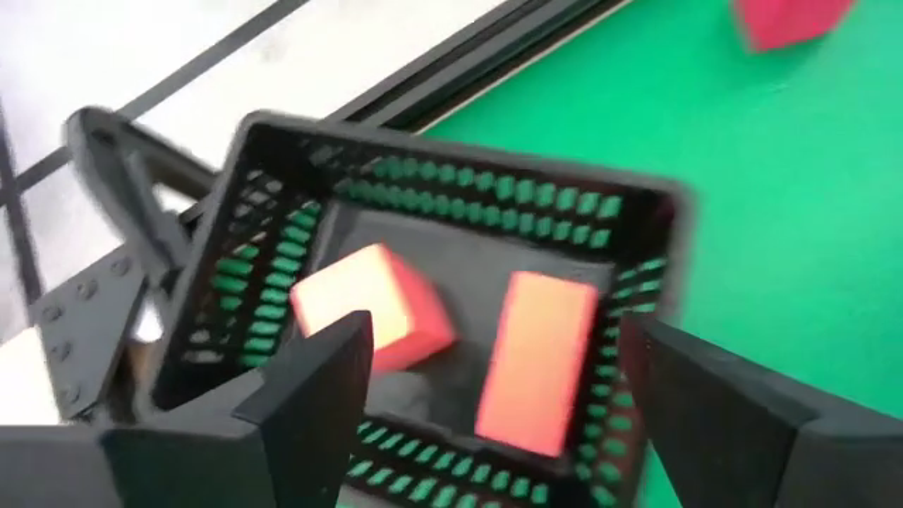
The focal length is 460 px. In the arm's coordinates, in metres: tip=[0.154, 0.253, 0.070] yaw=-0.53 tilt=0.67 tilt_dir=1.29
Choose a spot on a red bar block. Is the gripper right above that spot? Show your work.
Red bar block: at (785, 21)
Where the gripper would land: (513, 356)
Offset right in the image ~ 0.109 m
Offset up in the image ~ 0.124 m
Image right, in the arm's axes = (cos(yaw), sin(yaw)) = (cos(-0.53), sin(-0.53)) = (0.863, -0.506)
Image up, in the arm's axes = (-sin(yaw), cos(yaw)) = (0.506, 0.863)
Move = offset right * image right + offset up * image up = 0.109 * (0.863, -0.506) + 0.124 * (0.506, 0.863) = (0.157, 0.052) m
New position = tip + move = (0.154, 0.253) + (0.157, 0.052) = (0.311, 0.305) m
Length of the move = sqrt(0.157**2 + 0.052**2) = 0.165 m
Lined up (within 0.02 m)? 0.165 >= 0.02, so no
